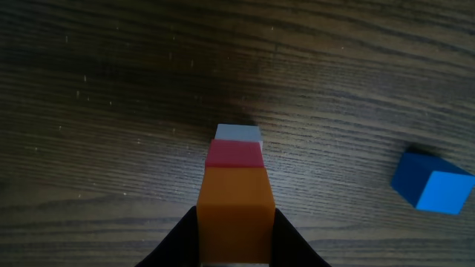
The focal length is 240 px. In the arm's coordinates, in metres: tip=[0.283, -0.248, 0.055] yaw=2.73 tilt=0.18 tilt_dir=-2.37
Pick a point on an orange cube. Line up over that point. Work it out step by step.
Orange cube: at (236, 205)
Spot straight below the gripper: (232, 223)
Gap right in the picture ≈ 0.001 m
Gap up in the picture ≈ 0.016 m
Picture right, in the arm's axes = (cos(yaw), sin(yaw)) = (cos(2.73), sin(2.73)) = (-0.916, 0.400)
Picture up, in the arm's axes = (-sin(yaw), cos(yaw)) = (-0.400, -0.916)
Move = gap right * picture right + gap up * picture up = 0.001 * (-0.916, 0.400) + 0.016 * (-0.400, -0.916) = (-0.007, -0.014) m
Target = tip + move = (0.283, -0.248) + (-0.007, -0.014) = (0.276, -0.262) m
Distance to move = sqrt((-0.007)^2 + (-0.014)^2) = 0.016 m
Already lined up (within 0.02 m)? 0.016 < 0.02, so yes
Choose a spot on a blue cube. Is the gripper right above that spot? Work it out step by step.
Blue cube: at (434, 185)
Spot straight below the gripper: (232, 223)
Gap right in the picture ≈ 0.113 m
Gap up in the picture ≈ -0.005 m, after correcting for the viewing angle (in raw pixels, the point is above the landing spot)
Picture right, in the arm's axes = (cos(yaw), sin(yaw)) = (cos(2.73), sin(2.73)) = (-0.916, 0.400)
Picture up, in the arm's axes = (-sin(yaw), cos(yaw)) = (-0.400, -0.916)
Move = gap right * picture right + gap up * picture up = 0.113 * (-0.916, 0.400) + (-0.005) * (-0.400, -0.916) = (-0.102, 0.050) m
Target = tip + move = (0.283, -0.248) + (-0.102, 0.050) = (0.181, -0.198) m
Distance to move = sqrt((-0.102)^2 + 0.050^2) = 0.114 m
Lined up (within 0.02 m)? 0.114 >= 0.02, so no
